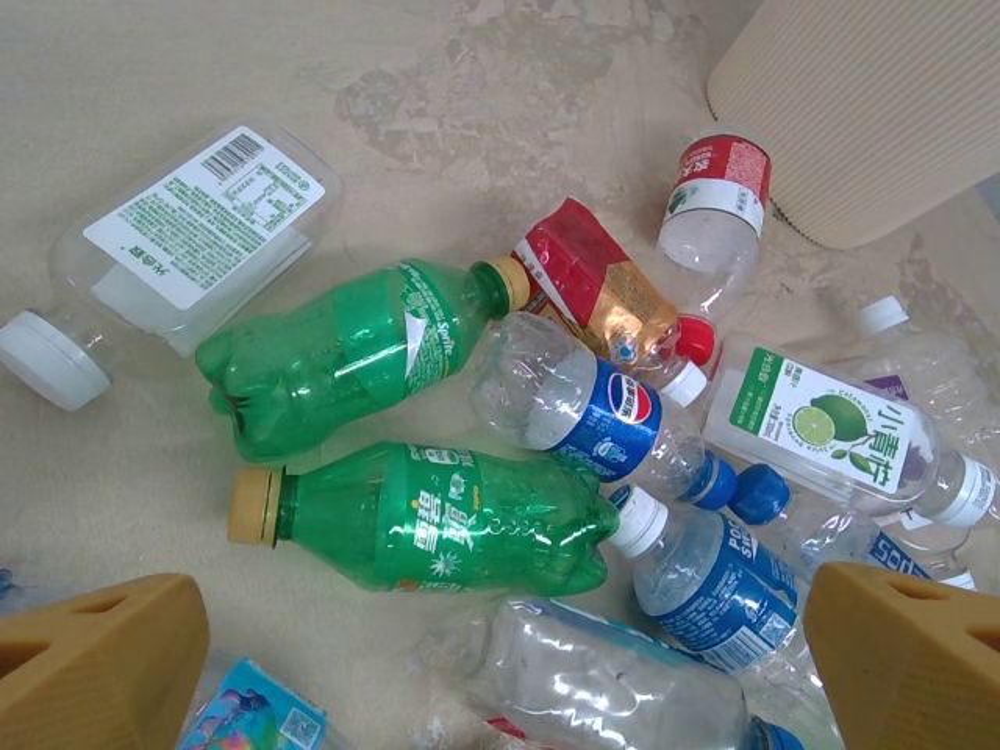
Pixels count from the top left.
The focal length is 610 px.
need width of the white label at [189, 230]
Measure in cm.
5.2 centimeters
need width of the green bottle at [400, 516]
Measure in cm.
5.5 centimeters
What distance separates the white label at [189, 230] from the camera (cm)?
26.3 centimeters
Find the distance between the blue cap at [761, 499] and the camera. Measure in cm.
32.5 centimeters
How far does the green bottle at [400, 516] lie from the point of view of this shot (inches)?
9.0 inches
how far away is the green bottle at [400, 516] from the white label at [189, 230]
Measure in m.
0.155 meters
